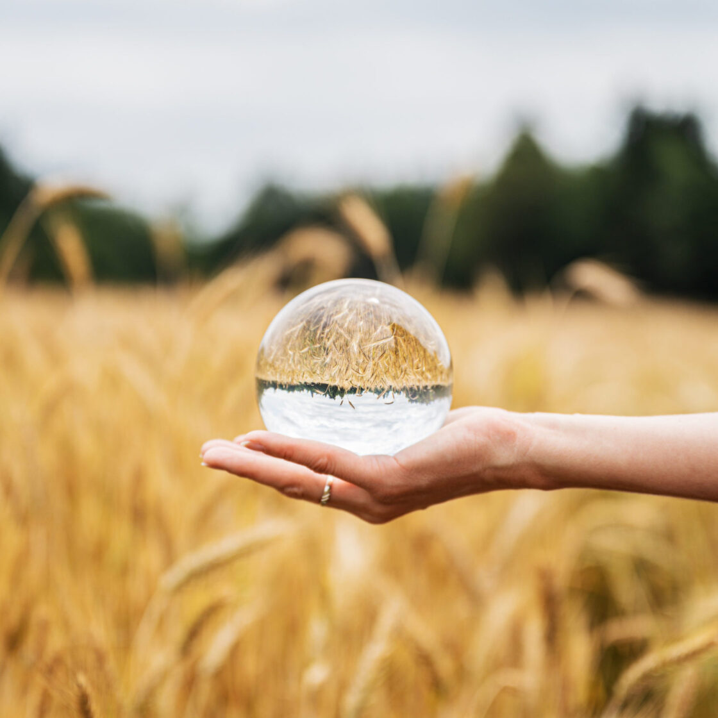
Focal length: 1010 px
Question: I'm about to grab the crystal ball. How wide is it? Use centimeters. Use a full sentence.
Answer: The crystal ball has a width of 10.0 cm.

